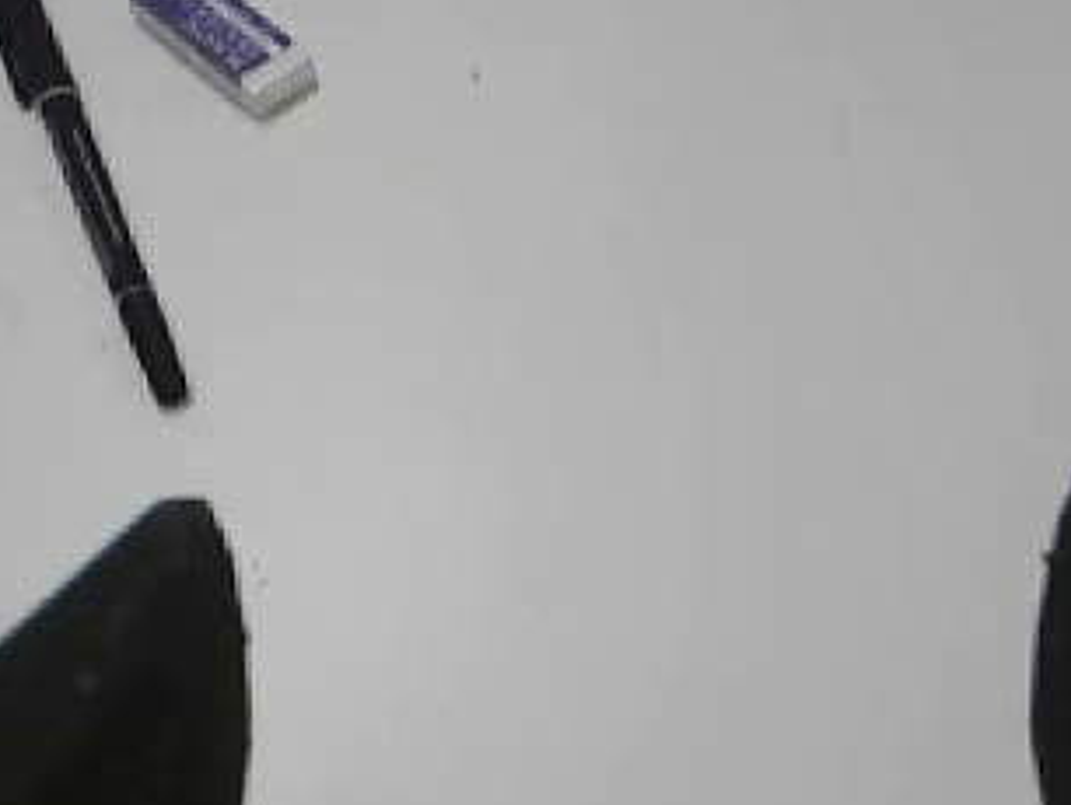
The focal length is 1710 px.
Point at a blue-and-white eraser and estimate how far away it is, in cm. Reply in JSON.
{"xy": [222, 36], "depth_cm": 42.3}
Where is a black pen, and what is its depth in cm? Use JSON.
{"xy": [36, 64], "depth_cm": 41.6}
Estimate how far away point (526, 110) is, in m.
0.430
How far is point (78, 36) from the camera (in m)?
0.433
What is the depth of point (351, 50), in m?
0.437
